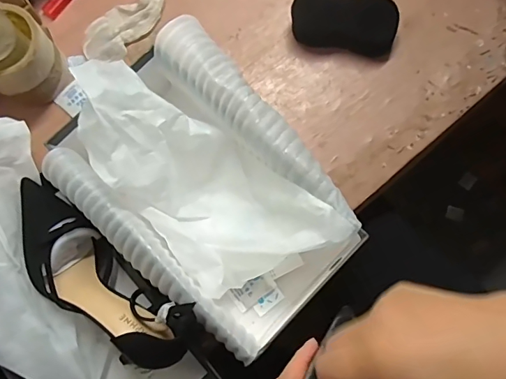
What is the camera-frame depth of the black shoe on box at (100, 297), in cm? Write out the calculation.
Opposite edges: (20, 189), (197, 342)
Actual size across the line of sight ≈ 24.1 cm
Apparent size = √((197 − 20)² + (342 − 189)²) = 234 px
Focal length ≈ 440 px
Depth = focal length × actual size ÷ apparent size = 440 × 24.1 ÷ 234 = 45.3 cm
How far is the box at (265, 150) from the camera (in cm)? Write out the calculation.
Opposite edges: (55, 138), (266, 349)
Actual size across the line of sight ≈ 30.5 cm
Apparent size = √((266 − 55)² + (349 − 138)²) = 298 px
Depth = focal length × actual size ÷ apparent size = 440 × 30.5 ÷ 298 = 45.0 cm
